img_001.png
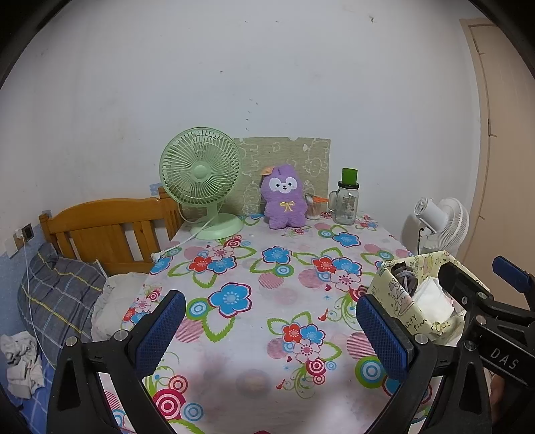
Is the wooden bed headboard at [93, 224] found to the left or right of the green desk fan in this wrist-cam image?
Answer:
left
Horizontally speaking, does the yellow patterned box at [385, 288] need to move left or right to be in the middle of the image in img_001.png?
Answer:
left
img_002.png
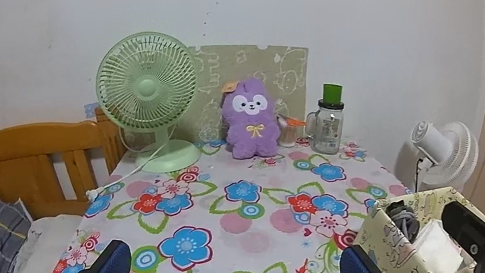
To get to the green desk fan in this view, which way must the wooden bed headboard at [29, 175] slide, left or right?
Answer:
right
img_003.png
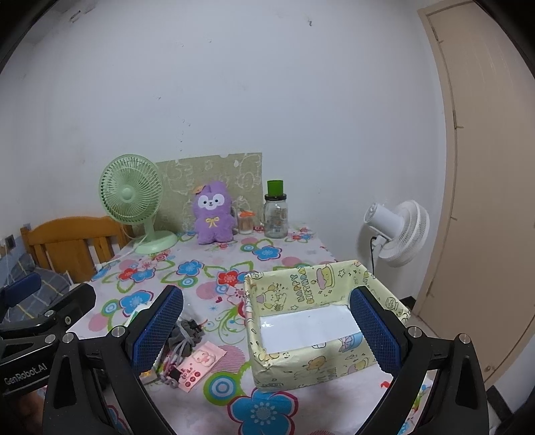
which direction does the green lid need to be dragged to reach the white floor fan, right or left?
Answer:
right
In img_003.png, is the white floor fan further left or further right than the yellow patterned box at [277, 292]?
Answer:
right
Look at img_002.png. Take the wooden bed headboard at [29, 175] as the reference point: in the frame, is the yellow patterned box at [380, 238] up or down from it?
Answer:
down
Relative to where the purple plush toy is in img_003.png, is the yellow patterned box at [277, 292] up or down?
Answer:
down
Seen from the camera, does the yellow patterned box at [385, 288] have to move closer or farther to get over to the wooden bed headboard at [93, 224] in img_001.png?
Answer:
farther
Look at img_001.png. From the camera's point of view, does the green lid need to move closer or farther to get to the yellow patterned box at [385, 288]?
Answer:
closer
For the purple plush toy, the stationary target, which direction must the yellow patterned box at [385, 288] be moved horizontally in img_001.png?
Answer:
left
